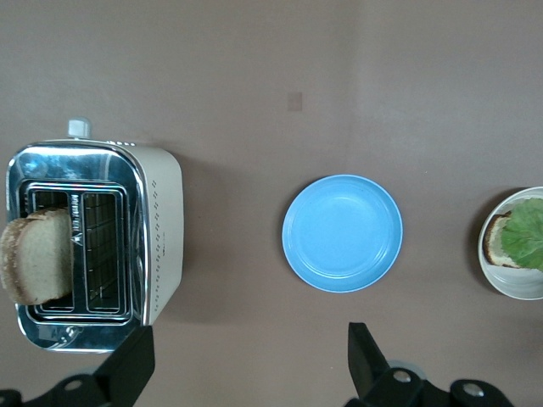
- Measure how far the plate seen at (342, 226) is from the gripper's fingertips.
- 0.407 m.
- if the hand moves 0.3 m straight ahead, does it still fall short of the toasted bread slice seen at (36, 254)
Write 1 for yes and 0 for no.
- 0
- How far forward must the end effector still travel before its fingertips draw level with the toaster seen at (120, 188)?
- 0.198 m.
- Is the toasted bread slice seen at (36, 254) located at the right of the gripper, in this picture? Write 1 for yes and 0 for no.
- 0
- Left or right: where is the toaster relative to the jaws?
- Left.
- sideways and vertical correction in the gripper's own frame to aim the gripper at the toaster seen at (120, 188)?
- 0.158 m left, 0.065 m up.
